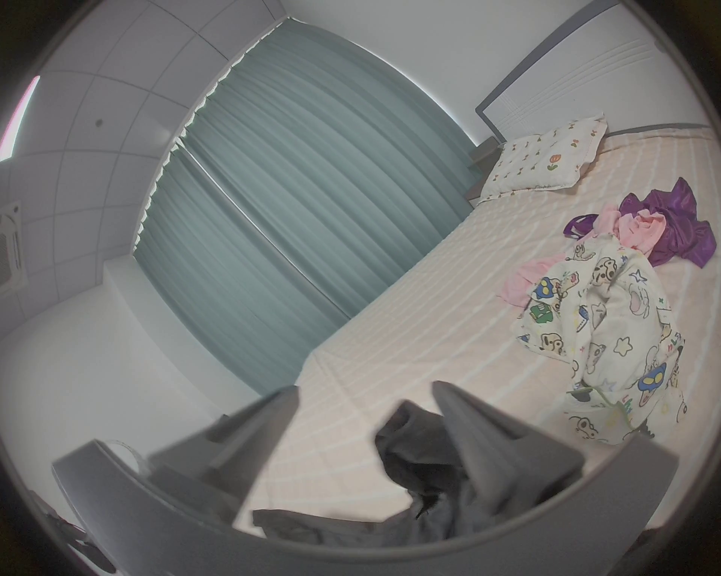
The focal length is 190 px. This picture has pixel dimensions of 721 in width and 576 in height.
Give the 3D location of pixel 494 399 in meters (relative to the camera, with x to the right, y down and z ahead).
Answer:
(0.224, 0.186, 0.256)

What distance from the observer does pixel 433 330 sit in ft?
1.781

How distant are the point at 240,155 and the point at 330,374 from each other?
5.849 ft

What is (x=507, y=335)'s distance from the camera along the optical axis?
32.8cm

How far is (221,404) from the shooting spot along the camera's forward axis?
65.04 inches

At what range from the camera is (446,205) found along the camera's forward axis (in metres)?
1.346

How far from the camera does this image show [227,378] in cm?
189.2

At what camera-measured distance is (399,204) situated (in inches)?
53.49

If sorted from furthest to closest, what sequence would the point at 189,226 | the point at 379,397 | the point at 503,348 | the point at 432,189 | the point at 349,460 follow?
the point at 189,226 > the point at 432,189 > the point at 379,397 > the point at 349,460 > the point at 503,348

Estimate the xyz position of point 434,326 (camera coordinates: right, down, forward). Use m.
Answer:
(0.223, 0.115, 0.556)

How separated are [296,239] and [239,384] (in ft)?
6.142

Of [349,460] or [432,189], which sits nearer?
[349,460]

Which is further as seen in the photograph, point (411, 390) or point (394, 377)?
point (394, 377)

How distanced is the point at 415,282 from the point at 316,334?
1146 mm

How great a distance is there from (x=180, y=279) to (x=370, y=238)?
2.075 m

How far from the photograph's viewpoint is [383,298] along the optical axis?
1.132 meters

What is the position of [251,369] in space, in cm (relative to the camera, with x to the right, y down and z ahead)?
(-125.2, 94.4, 196.6)

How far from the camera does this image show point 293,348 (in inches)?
72.12

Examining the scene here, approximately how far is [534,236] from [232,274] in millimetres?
2066

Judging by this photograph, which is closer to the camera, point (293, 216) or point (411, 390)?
point (411, 390)

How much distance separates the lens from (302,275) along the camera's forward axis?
156.7cm

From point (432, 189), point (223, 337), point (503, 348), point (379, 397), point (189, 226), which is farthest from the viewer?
point (223, 337)

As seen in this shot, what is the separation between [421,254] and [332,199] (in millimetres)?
795
